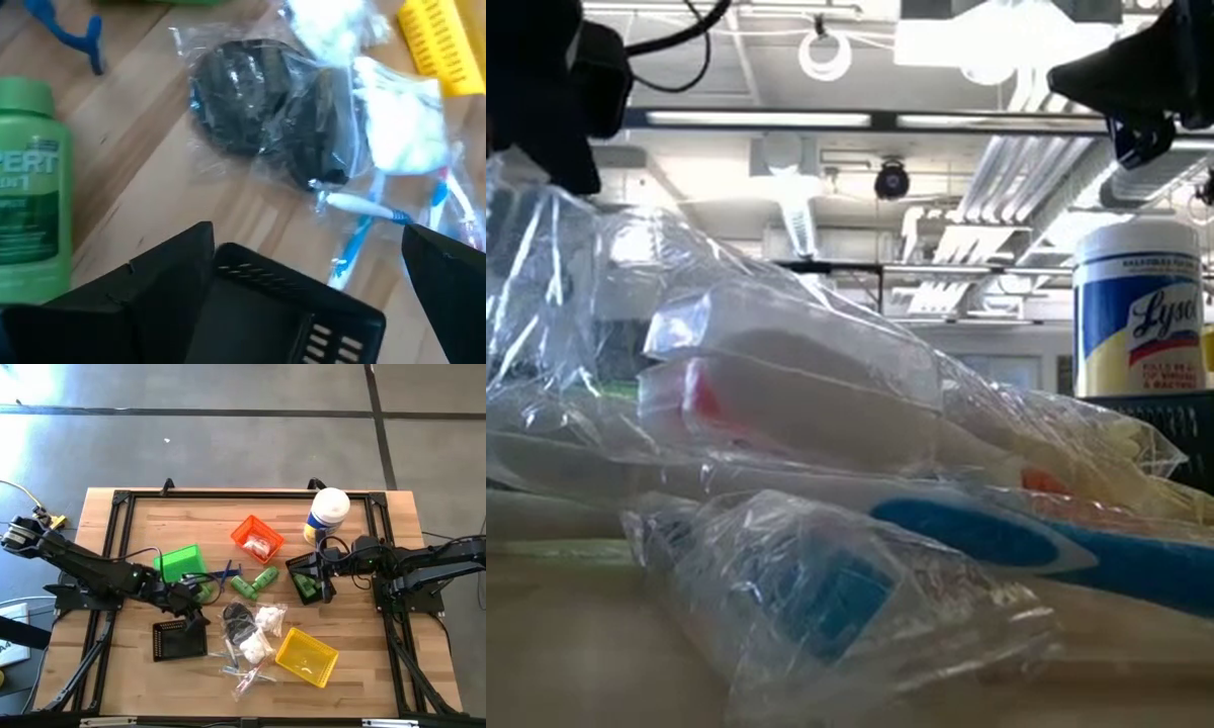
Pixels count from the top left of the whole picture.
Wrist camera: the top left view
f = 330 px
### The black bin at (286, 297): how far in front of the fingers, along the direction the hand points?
Roughly 7.2 cm.

